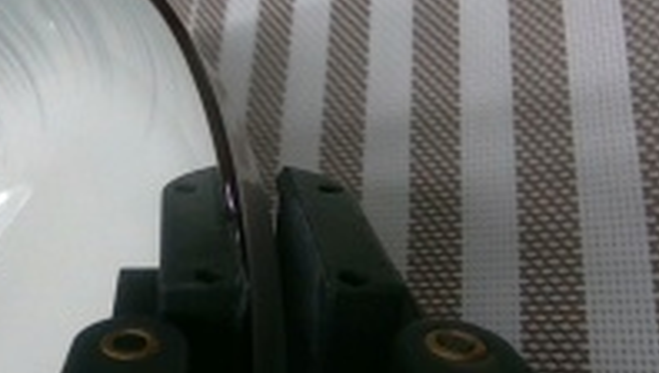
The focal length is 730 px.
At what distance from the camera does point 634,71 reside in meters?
0.167

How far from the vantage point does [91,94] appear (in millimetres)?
166

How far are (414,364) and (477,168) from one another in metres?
0.104

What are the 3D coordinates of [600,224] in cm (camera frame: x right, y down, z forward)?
(5.2, 0.8, 15.6)

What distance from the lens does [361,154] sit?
0.182m

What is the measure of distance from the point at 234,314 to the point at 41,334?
0.105 m

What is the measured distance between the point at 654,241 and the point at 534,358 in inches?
1.23

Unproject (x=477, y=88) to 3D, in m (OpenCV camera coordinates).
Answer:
(0.033, -0.023, 0.178)

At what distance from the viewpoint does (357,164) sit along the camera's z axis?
181 millimetres

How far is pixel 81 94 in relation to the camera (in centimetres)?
16.7

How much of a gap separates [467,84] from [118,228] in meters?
0.088

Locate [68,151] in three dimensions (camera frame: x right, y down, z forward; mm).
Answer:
(-64, -9, 171)

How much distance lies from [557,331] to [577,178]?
32mm

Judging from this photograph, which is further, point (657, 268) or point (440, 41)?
point (440, 41)

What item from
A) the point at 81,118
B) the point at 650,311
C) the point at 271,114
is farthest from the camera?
the point at 271,114

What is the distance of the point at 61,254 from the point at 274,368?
3.98 inches

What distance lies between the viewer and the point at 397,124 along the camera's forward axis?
182mm

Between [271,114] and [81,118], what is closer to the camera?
[81,118]

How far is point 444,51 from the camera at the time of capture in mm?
186

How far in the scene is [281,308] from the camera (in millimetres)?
89

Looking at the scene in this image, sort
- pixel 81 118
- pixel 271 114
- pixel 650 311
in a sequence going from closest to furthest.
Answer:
pixel 650 311, pixel 81 118, pixel 271 114

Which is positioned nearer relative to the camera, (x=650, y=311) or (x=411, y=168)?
(x=650, y=311)

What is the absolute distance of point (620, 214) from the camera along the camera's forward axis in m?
0.156
